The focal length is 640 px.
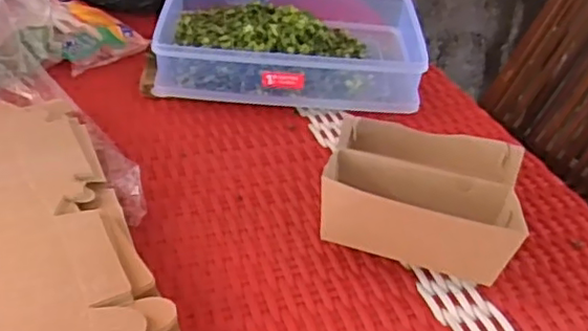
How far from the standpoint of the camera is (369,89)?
2.209 feet

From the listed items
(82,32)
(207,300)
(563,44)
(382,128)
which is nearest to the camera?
(207,300)

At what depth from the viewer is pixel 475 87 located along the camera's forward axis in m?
1.690

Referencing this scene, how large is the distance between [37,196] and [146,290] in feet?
0.399

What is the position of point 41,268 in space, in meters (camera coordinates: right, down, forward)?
(-0.165, 0.067, 0.406)

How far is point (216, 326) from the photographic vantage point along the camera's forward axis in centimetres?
42.5

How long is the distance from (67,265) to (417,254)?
0.778 ft

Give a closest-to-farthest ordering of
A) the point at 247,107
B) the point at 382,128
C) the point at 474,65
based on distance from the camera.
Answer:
the point at 382,128 → the point at 247,107 → the point at 474,65

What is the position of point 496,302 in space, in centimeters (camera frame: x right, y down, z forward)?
(14.4, 9.8, 46.4)

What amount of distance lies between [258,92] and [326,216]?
0.230m

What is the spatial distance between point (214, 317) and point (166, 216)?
0.111 metres

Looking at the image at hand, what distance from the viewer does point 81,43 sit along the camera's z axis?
0.713m

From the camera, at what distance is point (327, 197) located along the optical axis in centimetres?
45.0

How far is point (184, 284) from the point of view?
17.77 inches

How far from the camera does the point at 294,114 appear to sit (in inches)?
25.78

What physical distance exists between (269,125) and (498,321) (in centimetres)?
29.2

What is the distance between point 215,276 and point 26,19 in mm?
388

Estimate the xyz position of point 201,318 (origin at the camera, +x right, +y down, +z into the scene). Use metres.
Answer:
(-0.063, 0.105, 0.429)

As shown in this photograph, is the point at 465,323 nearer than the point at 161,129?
Yes

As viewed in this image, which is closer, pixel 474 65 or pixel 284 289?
pixel 284 289

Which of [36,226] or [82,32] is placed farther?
[82,32]

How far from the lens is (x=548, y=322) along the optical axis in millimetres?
452

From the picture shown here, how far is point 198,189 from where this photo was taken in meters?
0.544
